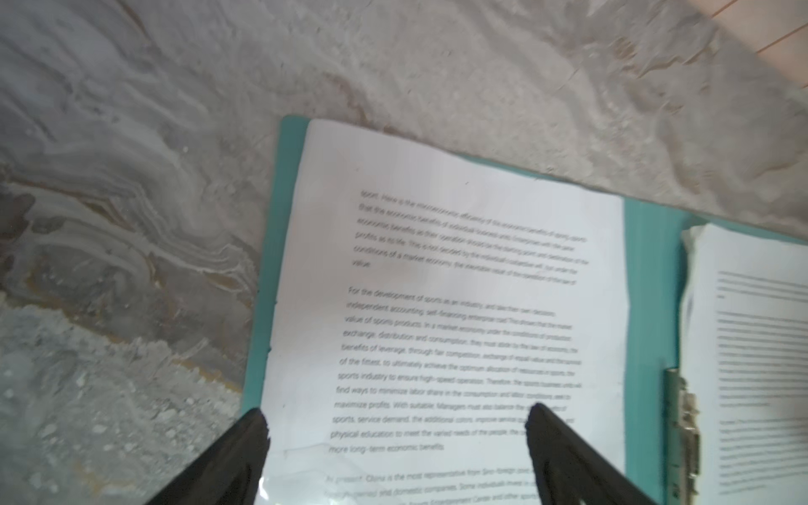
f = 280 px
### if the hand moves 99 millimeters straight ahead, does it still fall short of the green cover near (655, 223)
Yep.

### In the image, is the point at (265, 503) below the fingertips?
Yep.

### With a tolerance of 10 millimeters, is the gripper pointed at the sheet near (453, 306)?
Nope.

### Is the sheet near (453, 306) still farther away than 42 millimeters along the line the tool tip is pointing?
Yep.

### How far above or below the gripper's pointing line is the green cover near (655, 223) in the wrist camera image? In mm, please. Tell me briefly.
19 millimeters up.

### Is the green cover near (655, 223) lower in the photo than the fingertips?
Nope.

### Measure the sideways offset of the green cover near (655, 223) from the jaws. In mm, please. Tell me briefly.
Just about 185 millimeters to the right.

